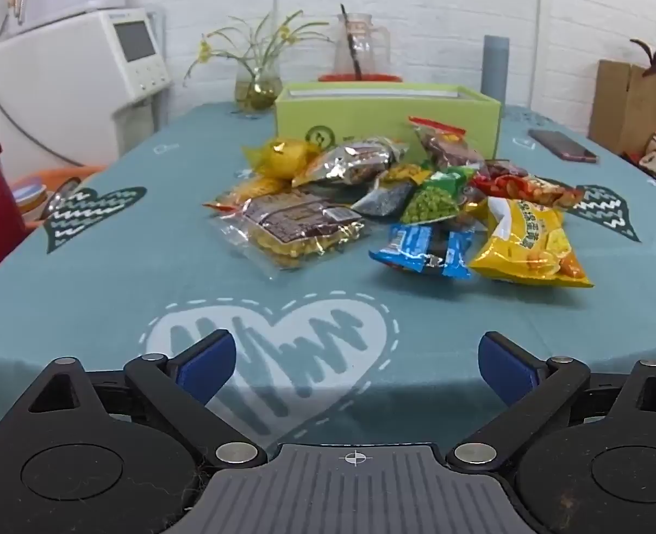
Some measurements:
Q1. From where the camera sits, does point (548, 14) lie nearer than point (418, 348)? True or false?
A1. False.

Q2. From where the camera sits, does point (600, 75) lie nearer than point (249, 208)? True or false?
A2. False.

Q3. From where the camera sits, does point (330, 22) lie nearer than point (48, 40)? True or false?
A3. False.

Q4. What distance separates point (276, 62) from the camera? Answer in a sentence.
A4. I'd estimate 89.5 cm.

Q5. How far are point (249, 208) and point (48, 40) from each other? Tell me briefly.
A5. Around 75.6 cm, point to point.

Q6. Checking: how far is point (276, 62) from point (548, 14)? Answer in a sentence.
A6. My estimate is 72.3 cm.

